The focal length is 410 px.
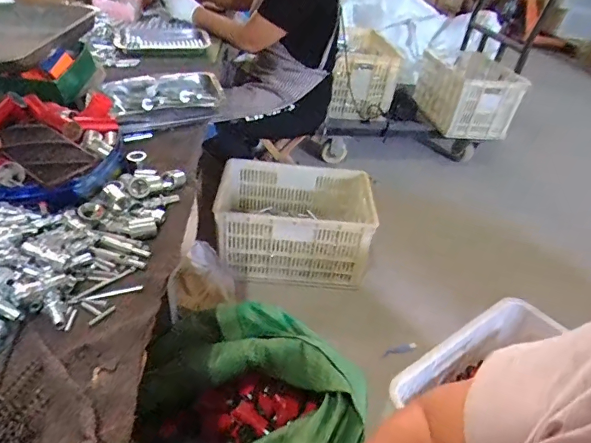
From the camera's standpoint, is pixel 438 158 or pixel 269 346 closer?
pixel 269 346

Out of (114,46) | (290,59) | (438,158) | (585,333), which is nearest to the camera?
(585,333)

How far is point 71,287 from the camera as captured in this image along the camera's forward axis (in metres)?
0.469

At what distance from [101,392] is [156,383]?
400mm

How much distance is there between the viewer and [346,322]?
4.696 ft

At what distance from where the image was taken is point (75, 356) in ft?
1.334

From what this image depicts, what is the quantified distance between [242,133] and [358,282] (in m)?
0.715

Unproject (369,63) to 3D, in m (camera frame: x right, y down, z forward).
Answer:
(0.351, -0.751, 1.973)

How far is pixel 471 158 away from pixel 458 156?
74mm

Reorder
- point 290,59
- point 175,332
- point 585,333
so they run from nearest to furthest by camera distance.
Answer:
1. point 585,333
2. point 175,332
3. point 290,59

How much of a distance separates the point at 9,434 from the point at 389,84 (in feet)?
6.495

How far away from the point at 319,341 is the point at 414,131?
1533 millimetres

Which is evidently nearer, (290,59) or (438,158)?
(290,59)

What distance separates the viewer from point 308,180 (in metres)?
1.488

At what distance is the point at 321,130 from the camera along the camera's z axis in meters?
1.851

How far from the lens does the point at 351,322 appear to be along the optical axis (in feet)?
4.697

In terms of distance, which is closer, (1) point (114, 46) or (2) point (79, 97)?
(2) point (79, 97)

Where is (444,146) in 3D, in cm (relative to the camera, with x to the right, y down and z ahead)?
(74.3, -37.4, 206.8)

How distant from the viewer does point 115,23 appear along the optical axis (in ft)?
4.591

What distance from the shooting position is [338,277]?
4.387 feet

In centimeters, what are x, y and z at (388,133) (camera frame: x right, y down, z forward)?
(45.0, -42.5, 200.4)

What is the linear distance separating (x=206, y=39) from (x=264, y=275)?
0.762 m

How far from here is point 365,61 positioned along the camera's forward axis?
1971mm
